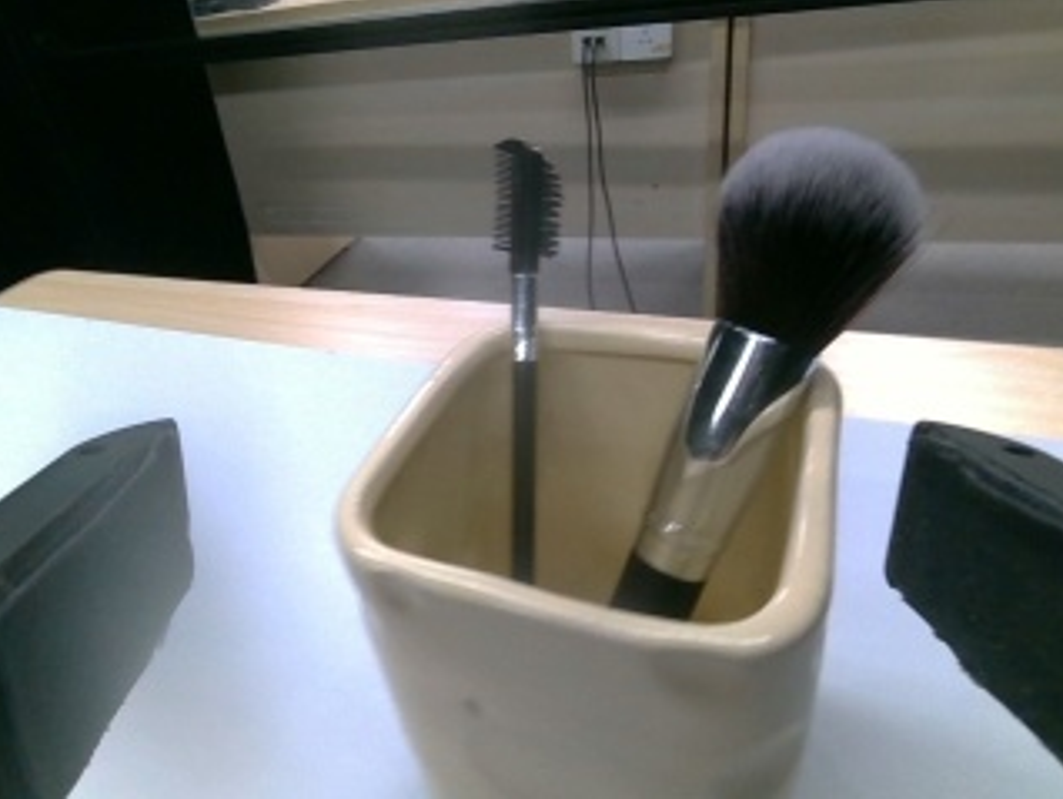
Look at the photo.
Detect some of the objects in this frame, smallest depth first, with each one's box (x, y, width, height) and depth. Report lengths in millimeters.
beige ceramic cup: [338, 324, 501, 475]; 118 mm
black makeup brush: [612, 127, 314, 491]; 124 mm
black makeup brush: [495, 140, 67, 442]; 165 mm
white power outlet: [572, 23, 100, 41]; 1232 mm

